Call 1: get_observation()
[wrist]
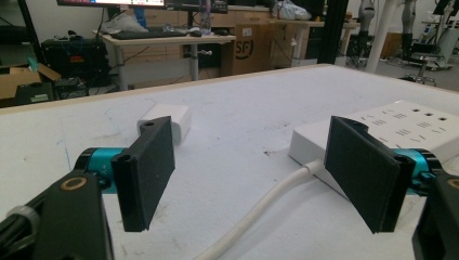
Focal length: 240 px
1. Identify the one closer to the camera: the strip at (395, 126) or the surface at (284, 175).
The surface at (284, 175)
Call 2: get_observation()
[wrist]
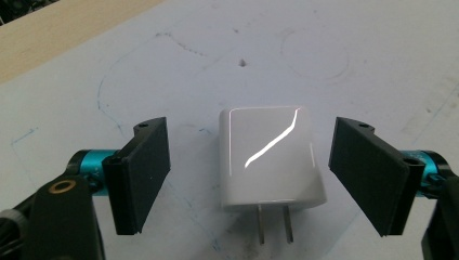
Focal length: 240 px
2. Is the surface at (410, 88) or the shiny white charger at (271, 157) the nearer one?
The shiny white charger at (271, 157)
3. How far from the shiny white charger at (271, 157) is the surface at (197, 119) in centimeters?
5.8cm
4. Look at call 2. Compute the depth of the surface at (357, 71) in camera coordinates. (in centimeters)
16.7cm
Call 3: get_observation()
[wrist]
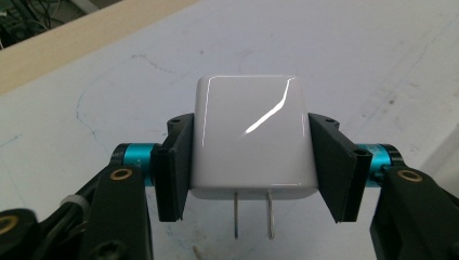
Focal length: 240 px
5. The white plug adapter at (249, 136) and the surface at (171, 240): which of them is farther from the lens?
The surface at (171, 240)
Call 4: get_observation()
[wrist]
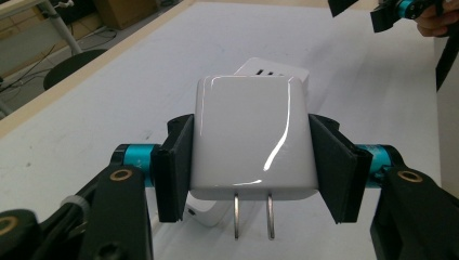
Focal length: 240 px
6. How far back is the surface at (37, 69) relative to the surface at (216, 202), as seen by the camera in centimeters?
179.0cm
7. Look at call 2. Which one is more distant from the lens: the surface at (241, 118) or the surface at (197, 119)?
The surface at (197, 119)
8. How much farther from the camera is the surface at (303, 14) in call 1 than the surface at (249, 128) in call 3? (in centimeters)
220.1cm
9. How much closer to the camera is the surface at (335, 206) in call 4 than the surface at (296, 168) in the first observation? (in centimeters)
14.6cm
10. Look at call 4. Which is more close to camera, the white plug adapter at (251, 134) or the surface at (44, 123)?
The white plug adapter at (251, 134)
